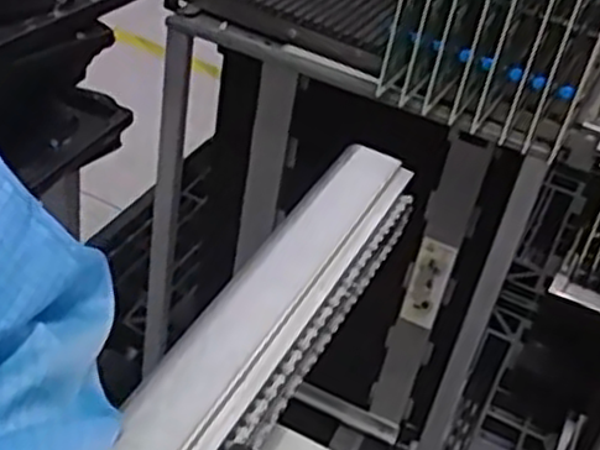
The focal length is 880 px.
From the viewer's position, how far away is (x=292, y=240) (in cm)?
50.7

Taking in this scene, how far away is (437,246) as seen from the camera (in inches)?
36.01

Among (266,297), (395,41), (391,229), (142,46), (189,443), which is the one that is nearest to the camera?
(189,443)

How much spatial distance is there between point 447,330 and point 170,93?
15.96 inches

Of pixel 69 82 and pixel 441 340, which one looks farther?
pixel 441 340

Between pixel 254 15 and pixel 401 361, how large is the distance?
464 mm

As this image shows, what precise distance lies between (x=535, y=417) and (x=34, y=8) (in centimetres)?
86.8

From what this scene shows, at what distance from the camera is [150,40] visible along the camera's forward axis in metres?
1.832

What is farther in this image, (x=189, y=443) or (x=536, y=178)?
(x=536, y=178)

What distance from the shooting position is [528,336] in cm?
125.3

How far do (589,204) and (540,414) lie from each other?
1.449ft

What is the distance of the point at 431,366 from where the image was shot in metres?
1.021

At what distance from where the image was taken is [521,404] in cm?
121.6

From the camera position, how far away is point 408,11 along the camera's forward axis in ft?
2.131

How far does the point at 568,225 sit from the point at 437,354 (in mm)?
608

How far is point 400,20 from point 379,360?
0.509 metres

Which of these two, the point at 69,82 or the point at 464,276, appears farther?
the point at 464,276

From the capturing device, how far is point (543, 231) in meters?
1.571

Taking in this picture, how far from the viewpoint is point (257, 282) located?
47.1cm

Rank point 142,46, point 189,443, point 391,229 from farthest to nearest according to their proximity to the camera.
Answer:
point 142,46
point 391,229
point 189,443

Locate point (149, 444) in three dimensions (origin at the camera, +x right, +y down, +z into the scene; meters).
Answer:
(-0.065, 0.095, 0.384)

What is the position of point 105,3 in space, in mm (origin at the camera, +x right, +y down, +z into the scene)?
(-146, -167, 648)

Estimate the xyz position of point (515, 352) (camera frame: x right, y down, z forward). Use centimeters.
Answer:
(30.3, 17.9, 126.6)
